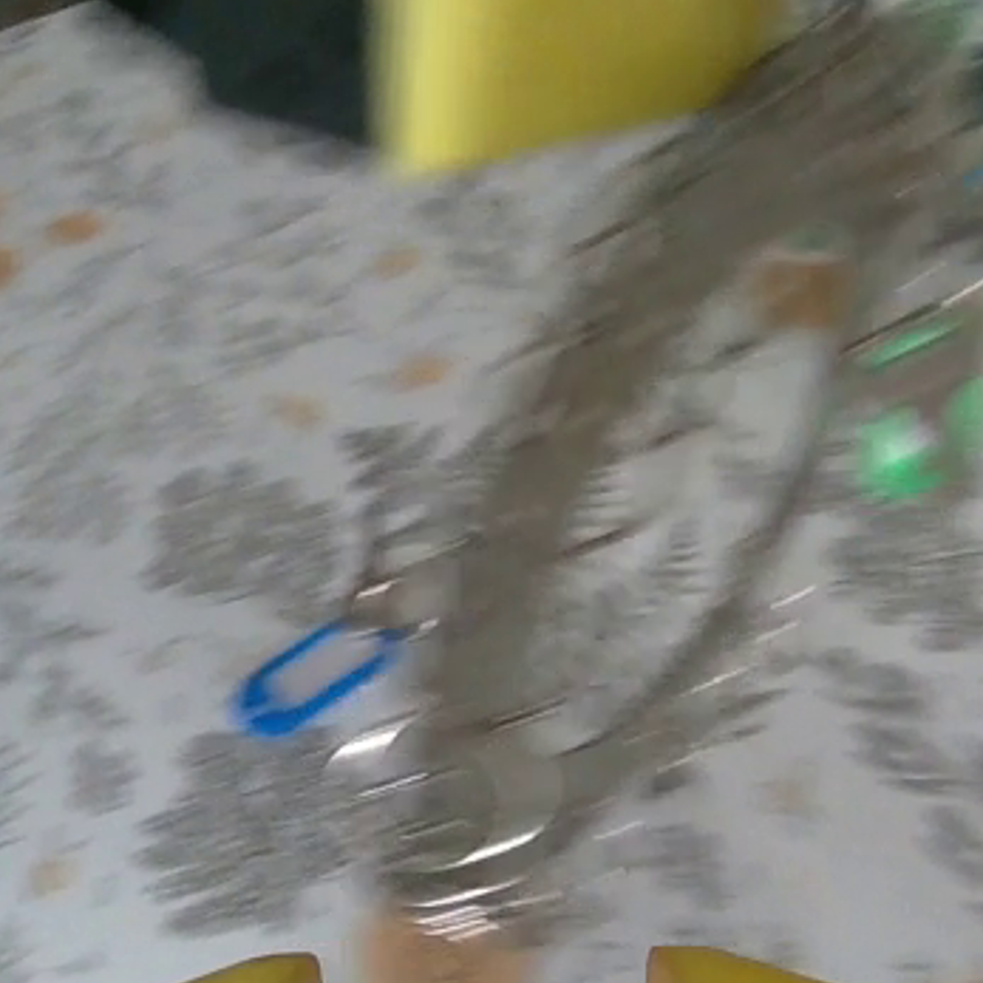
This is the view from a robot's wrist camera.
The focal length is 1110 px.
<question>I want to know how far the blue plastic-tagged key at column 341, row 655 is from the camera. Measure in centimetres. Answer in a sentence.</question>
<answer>Looking through the camera, the blue plastic-tagged key at column 341, row 655 is about 30.4 cm away.</answer>
